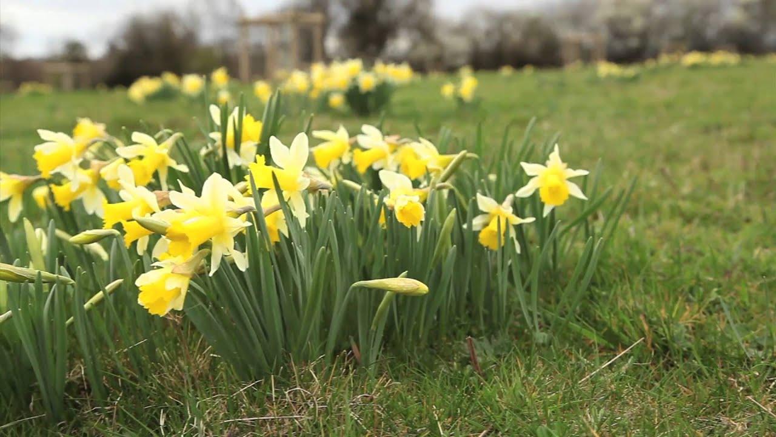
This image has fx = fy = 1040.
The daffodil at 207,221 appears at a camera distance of 83.5 cm.
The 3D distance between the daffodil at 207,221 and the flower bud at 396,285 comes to 16.3 cm.
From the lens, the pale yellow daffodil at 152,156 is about 94.2 cm away.
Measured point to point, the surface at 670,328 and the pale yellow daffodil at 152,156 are 49.9 cm apart.
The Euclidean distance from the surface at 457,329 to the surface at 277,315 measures 17.8 cm.
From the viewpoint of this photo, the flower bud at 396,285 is 85.9 cm away.
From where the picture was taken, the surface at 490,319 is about 97.2 cm away.
